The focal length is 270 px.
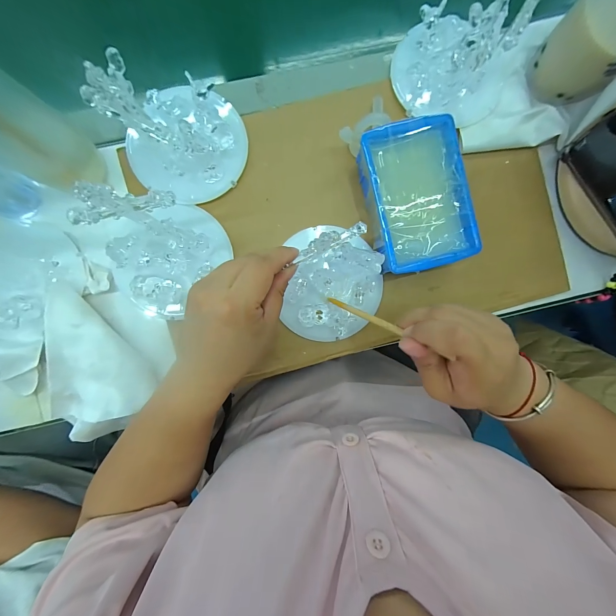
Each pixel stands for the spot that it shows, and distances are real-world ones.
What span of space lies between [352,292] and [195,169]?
0.716ft

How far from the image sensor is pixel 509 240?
1.087ft

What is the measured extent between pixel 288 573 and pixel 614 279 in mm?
463

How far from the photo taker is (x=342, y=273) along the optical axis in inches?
12.09

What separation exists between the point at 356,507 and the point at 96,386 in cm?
29.2

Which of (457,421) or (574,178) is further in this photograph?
(457,421)

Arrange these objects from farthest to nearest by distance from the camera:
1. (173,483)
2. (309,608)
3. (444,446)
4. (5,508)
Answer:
(5,508) > (173,483) > (444,446) > (309,608)

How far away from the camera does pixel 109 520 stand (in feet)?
0.771

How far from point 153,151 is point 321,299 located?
23.8cm

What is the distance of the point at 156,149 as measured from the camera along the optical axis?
0.932 feet

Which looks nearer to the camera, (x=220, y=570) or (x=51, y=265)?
(x=220, y=570)

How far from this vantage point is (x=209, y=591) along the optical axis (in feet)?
0.546

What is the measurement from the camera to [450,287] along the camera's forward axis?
327 mm

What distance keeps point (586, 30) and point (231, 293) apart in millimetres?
409

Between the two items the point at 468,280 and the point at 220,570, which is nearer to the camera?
the point at 220,570

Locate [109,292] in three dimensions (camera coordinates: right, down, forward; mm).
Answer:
(-224, -17, 305)

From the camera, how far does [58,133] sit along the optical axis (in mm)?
246

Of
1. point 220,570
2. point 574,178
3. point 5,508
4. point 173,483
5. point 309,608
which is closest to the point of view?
point 309,608

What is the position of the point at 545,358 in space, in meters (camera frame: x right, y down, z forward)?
(0.524, 0.112, 0.598)

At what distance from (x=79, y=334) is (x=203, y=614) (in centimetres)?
26.2

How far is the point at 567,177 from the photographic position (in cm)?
31.6

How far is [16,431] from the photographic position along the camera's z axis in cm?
31.3

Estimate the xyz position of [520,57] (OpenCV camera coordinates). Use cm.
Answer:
(25.0, -29.4, 31.8)
